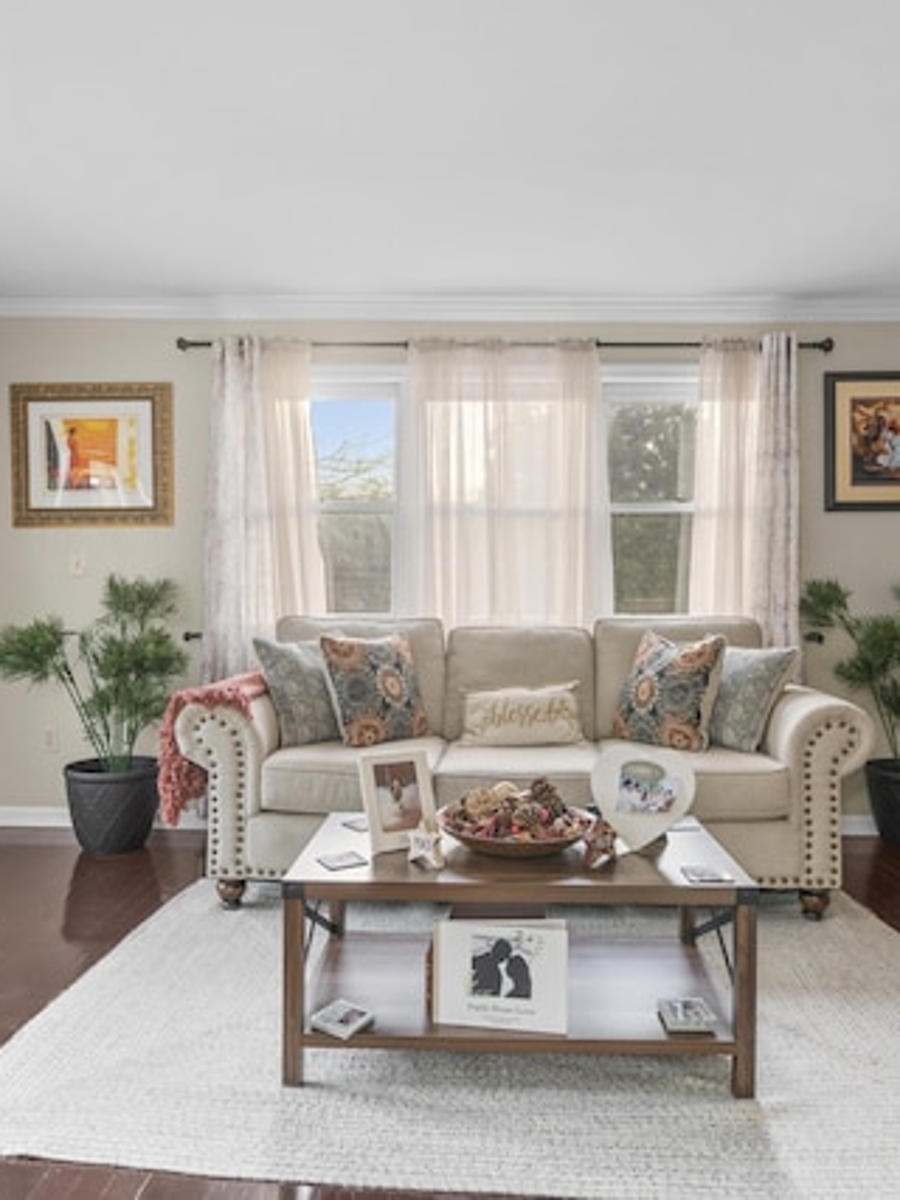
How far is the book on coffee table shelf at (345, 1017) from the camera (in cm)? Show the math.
Edges: (316, 1010), (369, 1028)
Actual span ~ 12.6 cm
Apparent span = sqrt((369 - 316)**2 + (1028 - 1010)**2) = 56 px
Focal length ~ 950 px
Depth = focal length * actual span / apparent span = 950 * 12.6 / 56 = 213.8 cm
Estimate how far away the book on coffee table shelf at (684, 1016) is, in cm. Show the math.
Edges: (657, 1016), (717, 1016)
Actual span ~ 13.4 cm
Apparent span = 717 - 657 = 60 px
Depth = focal length * actual span / apparent span = 950 * 13.4 / 60 = 212.2 cm
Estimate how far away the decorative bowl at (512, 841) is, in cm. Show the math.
Edges: (442, 830), (586, 831)
Actual span ~ 34.3 cm
Apparent span = sqrt((586 - 442)**2 + (831 - 830)**2) = 144 px
Depth = focal length * actual span / apparent span = 950 * 34.3 / 144 = 226.3 cm
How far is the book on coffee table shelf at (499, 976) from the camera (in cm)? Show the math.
Edges: (430, 976), (567, 976)
Actual span ~ 30.5 cm
Apparent span = 567 - 430 = 137 px
Depth = focal length * actual span / apparent span = 950 * 30.5 / 137 = 211.5 cm
